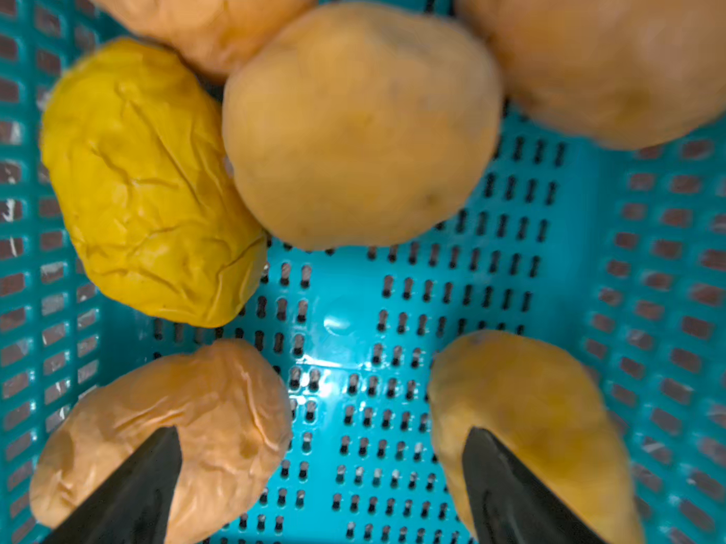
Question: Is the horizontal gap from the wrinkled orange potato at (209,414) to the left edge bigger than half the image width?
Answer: No.

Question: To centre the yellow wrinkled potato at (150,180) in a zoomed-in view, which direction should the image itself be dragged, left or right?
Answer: Right.

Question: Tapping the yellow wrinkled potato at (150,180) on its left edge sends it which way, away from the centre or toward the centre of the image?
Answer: Toward the centre.

